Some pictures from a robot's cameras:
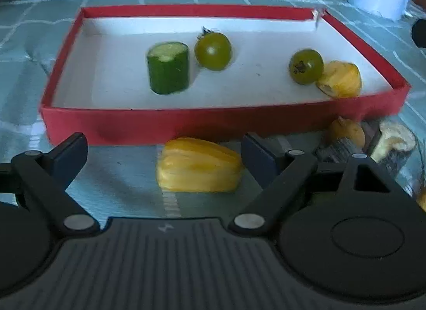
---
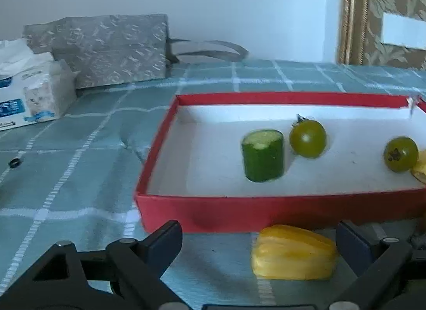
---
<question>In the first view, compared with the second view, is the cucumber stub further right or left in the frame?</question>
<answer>left</answer>
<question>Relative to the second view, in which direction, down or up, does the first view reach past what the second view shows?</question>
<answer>down</answer>
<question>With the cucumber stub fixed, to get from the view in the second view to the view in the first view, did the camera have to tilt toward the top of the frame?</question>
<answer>no</answer>
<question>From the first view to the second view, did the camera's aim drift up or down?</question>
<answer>up</answer>
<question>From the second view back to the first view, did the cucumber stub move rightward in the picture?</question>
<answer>no</answer>
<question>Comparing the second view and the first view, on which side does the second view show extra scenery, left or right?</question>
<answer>left</answer>
